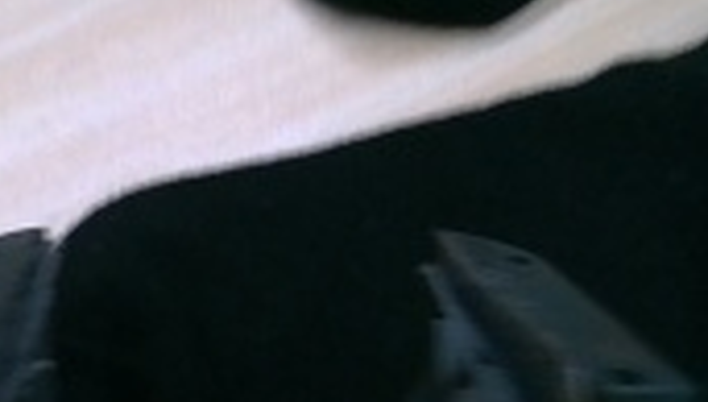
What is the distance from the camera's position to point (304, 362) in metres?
0.14

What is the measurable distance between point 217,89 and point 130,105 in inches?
0.72

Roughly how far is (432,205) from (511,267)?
0.07 meters

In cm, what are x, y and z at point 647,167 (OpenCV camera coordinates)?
(5.4, -0.6, 18.8)

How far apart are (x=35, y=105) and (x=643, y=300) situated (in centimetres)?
11.7

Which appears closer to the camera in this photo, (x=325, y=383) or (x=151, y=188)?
(x=325, y=383)

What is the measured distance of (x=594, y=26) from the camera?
0.22m

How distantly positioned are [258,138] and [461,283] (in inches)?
3.34

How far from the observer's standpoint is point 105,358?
0.13m

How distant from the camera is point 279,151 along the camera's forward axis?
0.18 metres

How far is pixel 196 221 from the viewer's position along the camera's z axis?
0.510 ft

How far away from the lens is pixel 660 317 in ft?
0.56

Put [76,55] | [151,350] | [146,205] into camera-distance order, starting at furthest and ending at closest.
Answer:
[76,55], [146,205], [151,350]

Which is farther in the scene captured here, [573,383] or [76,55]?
[76,55]

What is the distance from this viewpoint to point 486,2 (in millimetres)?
205

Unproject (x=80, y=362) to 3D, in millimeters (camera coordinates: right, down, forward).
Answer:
(-40, 24, 126)

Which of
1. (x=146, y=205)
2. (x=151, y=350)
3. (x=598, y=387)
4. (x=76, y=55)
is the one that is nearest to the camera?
(x=598, y=387)

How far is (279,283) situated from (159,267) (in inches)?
0.80

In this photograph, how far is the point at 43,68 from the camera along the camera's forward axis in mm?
173

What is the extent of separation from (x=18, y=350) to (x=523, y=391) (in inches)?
1.79

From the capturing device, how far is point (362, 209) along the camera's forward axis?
0.17 meters

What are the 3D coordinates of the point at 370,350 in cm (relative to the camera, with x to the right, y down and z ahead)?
(0.2, 2.4, 14.6)

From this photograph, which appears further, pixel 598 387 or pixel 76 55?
pixel 76 55
